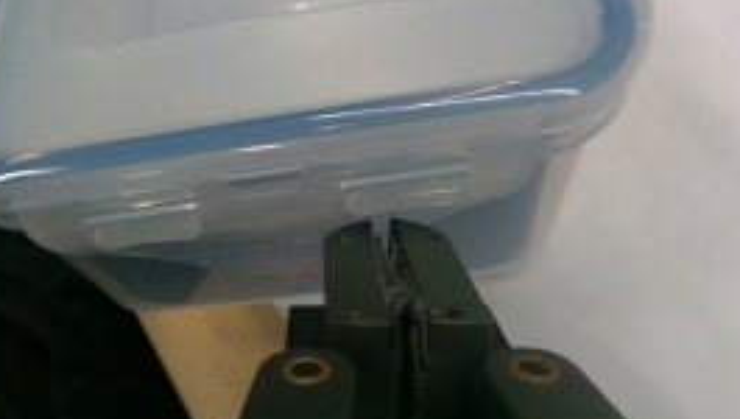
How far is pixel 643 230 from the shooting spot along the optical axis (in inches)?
6.06

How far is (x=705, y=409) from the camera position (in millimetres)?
131

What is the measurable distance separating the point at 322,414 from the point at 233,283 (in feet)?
0.264

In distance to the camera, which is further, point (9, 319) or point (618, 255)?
point (9, 319)

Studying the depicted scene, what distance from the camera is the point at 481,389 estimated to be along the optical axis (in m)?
0.069

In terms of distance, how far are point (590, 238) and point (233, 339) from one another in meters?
0.094

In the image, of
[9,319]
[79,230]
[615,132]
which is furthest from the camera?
[9,319]

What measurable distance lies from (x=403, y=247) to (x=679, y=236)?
0.089 metres

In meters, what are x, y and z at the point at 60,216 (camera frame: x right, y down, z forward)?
(-0.061, 0.001, 0.115)

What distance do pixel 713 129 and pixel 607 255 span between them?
1.91 inches

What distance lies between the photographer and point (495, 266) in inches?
6.02

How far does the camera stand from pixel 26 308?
0.726 ft

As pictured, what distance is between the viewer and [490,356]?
73 millimetres

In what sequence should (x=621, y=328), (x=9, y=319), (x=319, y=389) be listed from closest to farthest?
1. (x=319, y=389)
2. (x=621, y=328)
3. (x=9, y=319)

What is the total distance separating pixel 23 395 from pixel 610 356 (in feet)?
0.625

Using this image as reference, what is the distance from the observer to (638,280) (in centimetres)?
14.7

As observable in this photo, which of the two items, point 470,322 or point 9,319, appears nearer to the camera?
point 470,322

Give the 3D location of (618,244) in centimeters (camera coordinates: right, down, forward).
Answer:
(6.1, 0.9, 15.3)

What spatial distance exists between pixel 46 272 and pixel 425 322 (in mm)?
206

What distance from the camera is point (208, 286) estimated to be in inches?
5.65

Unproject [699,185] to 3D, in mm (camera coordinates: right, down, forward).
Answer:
(83, -6, 159)

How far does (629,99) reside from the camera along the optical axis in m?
0.176
